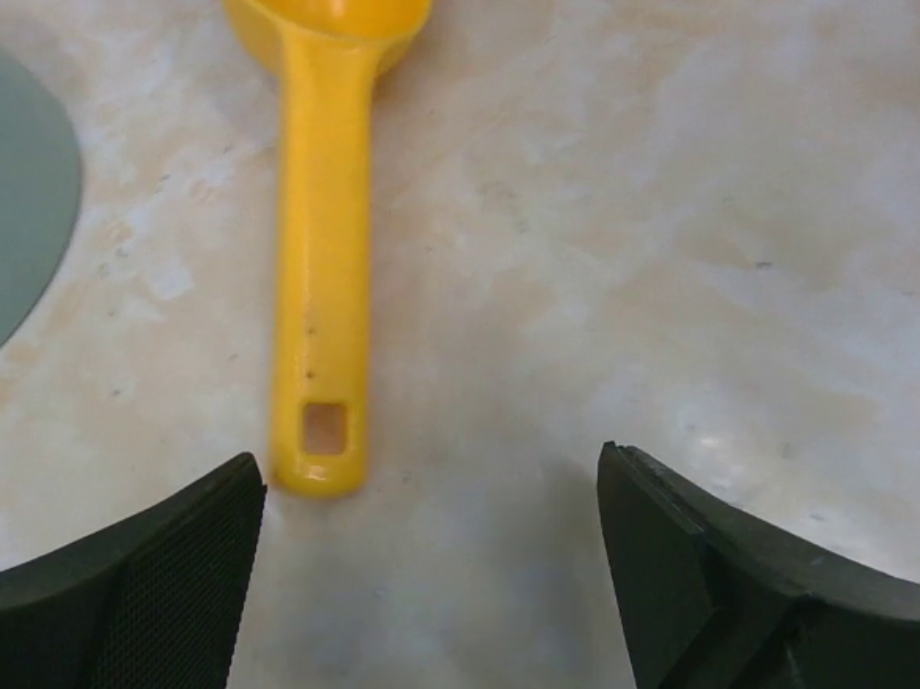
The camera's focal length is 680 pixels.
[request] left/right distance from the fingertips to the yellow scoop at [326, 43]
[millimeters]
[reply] Left by 29 mm.
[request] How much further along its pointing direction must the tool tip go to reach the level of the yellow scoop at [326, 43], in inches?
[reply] 3.8 in.
